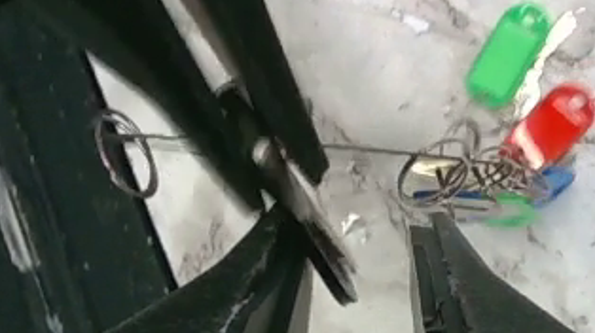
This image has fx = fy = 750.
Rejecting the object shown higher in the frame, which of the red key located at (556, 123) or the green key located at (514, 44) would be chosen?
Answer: the red key
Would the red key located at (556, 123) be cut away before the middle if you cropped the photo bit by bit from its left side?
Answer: no
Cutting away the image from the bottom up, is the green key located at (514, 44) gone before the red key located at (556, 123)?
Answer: no
